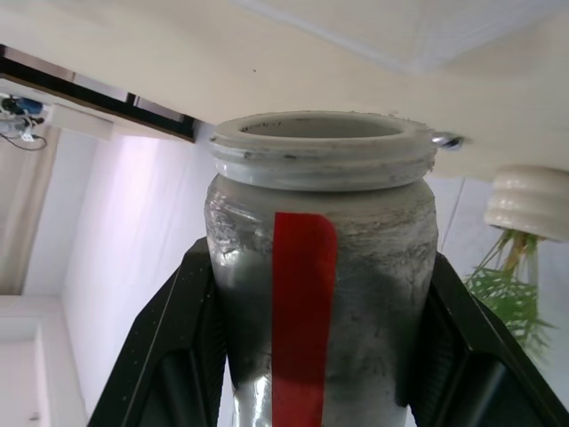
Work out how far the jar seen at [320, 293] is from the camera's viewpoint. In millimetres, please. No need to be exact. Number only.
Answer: 58
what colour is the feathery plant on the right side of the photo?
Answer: the plant is green.
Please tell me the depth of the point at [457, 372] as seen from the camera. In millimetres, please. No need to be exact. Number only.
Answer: 59
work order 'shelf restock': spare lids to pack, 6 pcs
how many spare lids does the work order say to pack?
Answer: 6 pcs
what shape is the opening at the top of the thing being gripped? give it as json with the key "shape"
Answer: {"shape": "round"}
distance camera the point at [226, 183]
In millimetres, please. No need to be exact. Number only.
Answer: 64
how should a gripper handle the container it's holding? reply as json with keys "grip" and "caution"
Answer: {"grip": "hold it firmly but gently around the sides of the body", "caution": "avoid squeezing too hard in case it cracks, and keep it steady when moving it"}
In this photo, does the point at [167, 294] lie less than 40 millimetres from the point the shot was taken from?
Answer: nope
